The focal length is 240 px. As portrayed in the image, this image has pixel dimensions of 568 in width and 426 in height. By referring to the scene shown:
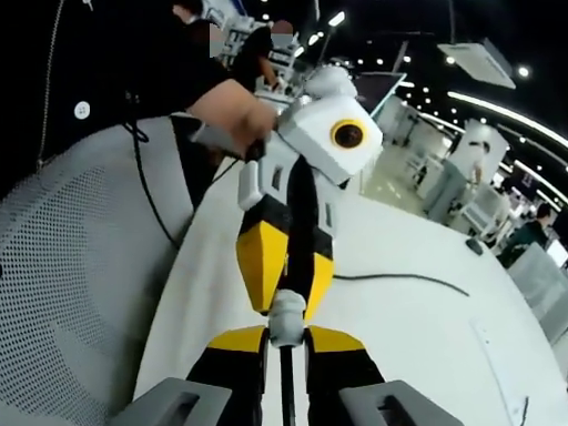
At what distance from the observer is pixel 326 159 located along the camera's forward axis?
187mm

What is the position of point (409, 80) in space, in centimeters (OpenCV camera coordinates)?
(306.0, -317.5, 440.6)

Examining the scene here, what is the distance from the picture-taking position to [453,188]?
8.866 feet

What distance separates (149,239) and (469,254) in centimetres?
94.5

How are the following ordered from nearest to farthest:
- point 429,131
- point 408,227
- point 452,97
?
point 408,227 < point 452,97 < point 429,131

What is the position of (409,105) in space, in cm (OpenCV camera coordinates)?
(328.1, -275.7, 500.0)

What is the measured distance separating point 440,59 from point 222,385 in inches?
204.13

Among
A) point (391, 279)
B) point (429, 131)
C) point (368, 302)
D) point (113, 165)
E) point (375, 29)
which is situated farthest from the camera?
point (429, 131)

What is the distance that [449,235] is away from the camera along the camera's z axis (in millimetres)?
724

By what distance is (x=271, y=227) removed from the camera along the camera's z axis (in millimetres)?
134

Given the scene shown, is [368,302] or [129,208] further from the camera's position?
[368,302]

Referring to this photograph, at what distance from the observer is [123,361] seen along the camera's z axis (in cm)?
15.7

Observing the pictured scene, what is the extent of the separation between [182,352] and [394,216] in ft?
2.13

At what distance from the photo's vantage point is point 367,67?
14.457ft

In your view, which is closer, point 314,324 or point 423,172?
point 314,324

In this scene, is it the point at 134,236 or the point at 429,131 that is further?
the point at 429,131

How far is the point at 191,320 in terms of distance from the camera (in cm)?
22.1

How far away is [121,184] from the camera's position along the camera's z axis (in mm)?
219

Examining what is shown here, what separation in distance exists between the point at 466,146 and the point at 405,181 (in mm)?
1640

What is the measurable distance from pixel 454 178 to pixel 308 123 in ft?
11.45

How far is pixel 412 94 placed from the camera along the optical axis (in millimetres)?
4780

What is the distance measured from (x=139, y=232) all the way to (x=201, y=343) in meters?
0.15

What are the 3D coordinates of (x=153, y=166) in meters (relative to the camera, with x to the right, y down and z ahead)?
(-0.175, -0.062, 0.278)
